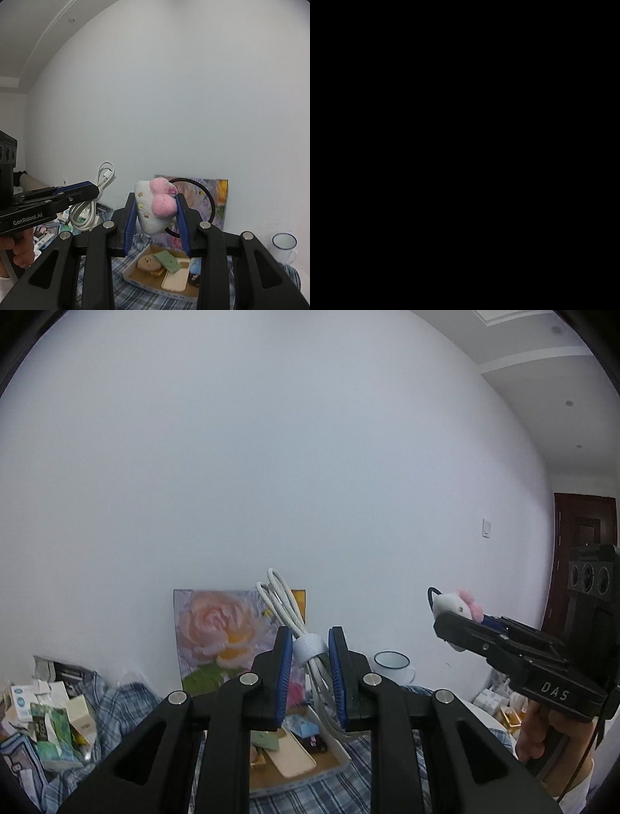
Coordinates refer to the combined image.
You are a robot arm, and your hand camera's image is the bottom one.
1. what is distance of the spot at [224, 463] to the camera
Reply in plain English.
It's about 18.3 inches away.
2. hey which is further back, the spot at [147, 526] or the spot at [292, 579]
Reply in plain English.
The spot at [292, 579] is more distant.
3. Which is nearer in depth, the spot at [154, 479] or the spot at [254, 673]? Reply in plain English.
Looks like the spot at [254, 673].
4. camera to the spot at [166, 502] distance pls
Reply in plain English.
16.8 inches or so.
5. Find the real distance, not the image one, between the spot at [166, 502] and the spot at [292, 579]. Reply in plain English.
About 13.6 inches, straight-line.
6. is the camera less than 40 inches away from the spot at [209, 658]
Yes.
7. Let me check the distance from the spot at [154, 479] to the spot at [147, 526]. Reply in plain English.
Best guess: 4.0 inches.
